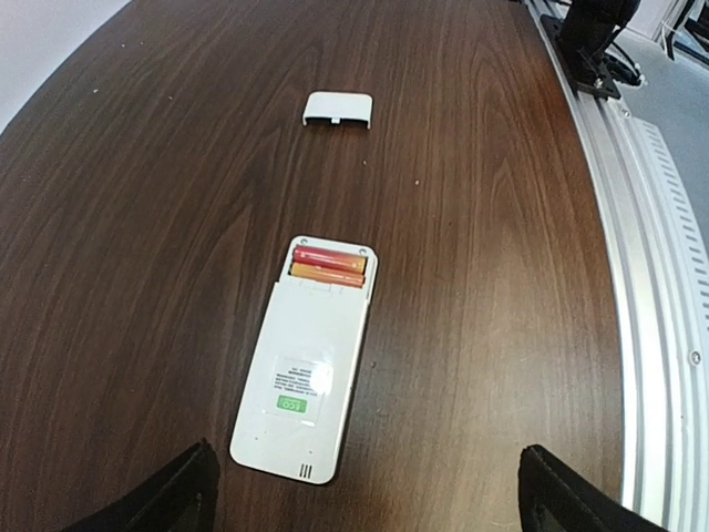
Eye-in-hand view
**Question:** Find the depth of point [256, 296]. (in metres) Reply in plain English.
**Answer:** 0.222 m or so.

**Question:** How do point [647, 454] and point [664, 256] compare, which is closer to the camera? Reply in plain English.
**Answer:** Point [647, 454].

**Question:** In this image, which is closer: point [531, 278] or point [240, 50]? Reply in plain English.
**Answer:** Point [531, 278] is in front.

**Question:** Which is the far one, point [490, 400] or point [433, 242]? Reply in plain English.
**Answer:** Farther: point [433, 242]

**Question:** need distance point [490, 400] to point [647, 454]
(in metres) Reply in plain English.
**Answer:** They're about 0.125 m apart.

